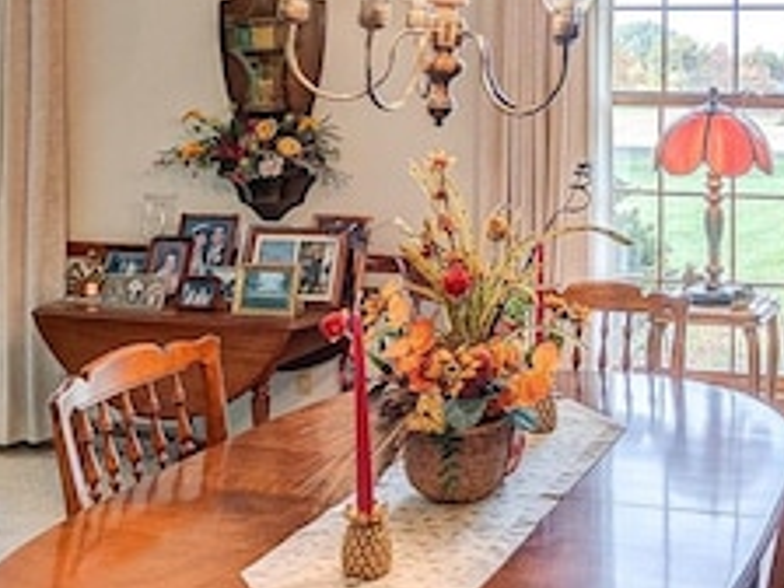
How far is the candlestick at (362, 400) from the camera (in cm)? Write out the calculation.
Edge pixels: (359, 309), (366, 515)
Real span ≈ 27.6 cm
Span in pixels = √((366 − 359)² + (515 − 309)²) = 206 px
Focal length ≈ 1510 px
Distance from the camera = focal length × real span / span in pixels = 1510 × 27.6 / 206 = 202.3 cm
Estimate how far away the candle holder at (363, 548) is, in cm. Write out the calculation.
Edge pixels: (366, 507), (366, 583)
Real span ≈ 10.2 cm
Span in pixels = 583 − 507 = 76 px
Distance from the camera = focal length × real span / span in pixels = 1510 × 10.2 / 76 = 202.7 cm
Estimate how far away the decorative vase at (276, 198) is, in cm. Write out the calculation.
Edge pixels: (237, 197), (316, 180)
Real span ≈ 29.8 cm
Span in pixels = √((316 − 237)² + (197 − 180)²) = 81 px
Distance from the camera = focal length × real span / span in pixels = 1510 × 29.8 / 81 = 555.5 cm
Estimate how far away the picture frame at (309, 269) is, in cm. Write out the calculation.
Edge pixels: (247, 266), (345, 266)
Real span ≈ 35.2 cm
Span in pixels = 345 − 247 = 98 px
Distance from the camera = focal length × real span / span in pixels = 1510 × 35.2 / 98 = 542.4 cm
